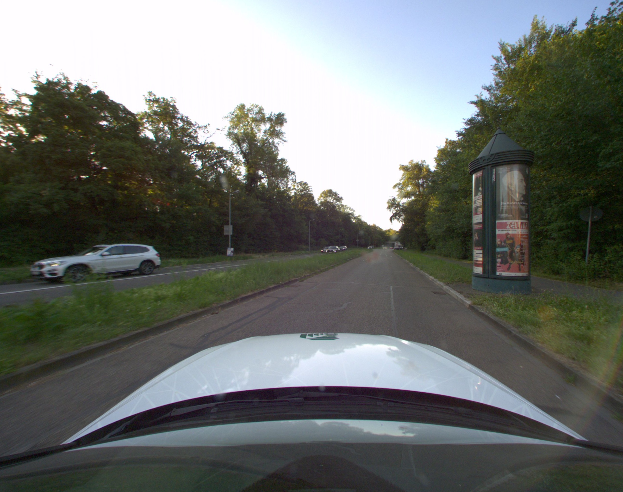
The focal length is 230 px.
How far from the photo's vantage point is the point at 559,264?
10863 millimetres

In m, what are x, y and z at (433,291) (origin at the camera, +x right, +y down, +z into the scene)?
(4.20, 1.66, 8.29)

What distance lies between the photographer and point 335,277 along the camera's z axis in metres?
11.8

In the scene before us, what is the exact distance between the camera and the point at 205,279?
7967 millimetres

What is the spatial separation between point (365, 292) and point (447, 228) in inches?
859

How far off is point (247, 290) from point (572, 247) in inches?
540

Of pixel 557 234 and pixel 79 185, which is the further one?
pixel 79 185

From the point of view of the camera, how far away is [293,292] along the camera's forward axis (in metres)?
7.97

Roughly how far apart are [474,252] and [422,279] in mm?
3442

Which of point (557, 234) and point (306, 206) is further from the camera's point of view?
point (306, 206)

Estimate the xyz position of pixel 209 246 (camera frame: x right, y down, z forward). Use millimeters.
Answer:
(-12902, 184, 28414)

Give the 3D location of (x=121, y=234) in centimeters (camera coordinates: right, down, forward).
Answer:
(-1612, -84, 1930)

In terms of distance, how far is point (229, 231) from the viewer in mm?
25090

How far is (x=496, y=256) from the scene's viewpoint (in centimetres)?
739

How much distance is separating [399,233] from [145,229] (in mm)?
48362

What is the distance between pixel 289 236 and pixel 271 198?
28.0 ft

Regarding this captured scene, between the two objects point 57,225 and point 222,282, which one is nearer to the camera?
point 222,282

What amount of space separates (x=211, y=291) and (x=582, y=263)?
14.0 metres

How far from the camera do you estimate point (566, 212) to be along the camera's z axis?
1012 centimetres

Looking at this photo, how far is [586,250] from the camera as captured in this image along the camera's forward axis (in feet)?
32.5

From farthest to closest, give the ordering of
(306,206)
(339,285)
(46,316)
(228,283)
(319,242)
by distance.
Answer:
(319,242), (306,206), (339,285), (228,283), (46,316)

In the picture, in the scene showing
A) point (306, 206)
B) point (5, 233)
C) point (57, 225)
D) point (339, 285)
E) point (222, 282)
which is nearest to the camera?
point (222, 282)

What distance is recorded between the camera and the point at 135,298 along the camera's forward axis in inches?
220
